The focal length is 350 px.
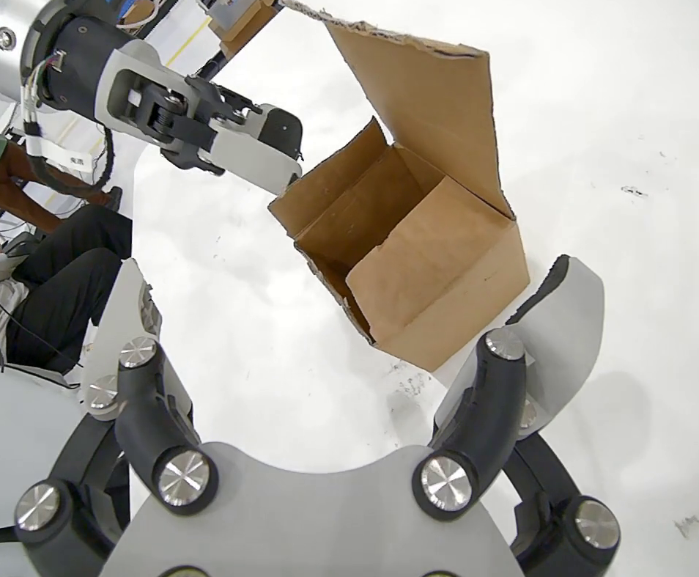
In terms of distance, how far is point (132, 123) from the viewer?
172mm

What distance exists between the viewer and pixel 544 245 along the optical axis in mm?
209

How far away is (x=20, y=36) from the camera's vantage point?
0.147 meters

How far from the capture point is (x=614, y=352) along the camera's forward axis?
17.8 centimetres

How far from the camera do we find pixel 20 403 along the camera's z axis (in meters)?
0.391

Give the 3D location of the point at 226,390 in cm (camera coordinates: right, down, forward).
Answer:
(-10.8, 8.7, 30.1)

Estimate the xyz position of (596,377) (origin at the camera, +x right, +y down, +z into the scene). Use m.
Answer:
(0.118, 0.044, 0.179)

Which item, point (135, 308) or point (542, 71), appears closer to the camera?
point (135, 308)

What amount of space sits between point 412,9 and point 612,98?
0.792 ft

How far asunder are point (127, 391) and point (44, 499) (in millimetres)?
23

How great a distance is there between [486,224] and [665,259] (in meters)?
0.108

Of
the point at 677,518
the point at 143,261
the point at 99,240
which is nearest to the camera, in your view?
the point at 677,518

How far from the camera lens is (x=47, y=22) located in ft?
0.501

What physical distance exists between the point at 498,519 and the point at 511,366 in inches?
5.73

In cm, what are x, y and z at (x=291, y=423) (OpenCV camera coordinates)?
(-4.5, 9.6, 25.8)

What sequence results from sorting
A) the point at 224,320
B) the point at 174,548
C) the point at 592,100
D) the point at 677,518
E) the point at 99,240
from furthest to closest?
the point at 99,240 → the point at 224,320 → the point at 592,100 → the point at 677,518 → the point at 174,548

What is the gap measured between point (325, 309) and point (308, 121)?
224 millimetres

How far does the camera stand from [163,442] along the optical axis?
7.0 centimetres

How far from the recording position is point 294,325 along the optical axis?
28.7 centimetres

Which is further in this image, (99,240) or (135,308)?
(99,240)

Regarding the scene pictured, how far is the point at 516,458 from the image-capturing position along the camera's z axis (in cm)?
8.6

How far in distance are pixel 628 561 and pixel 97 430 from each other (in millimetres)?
205

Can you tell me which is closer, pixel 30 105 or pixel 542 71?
pixel 30 105
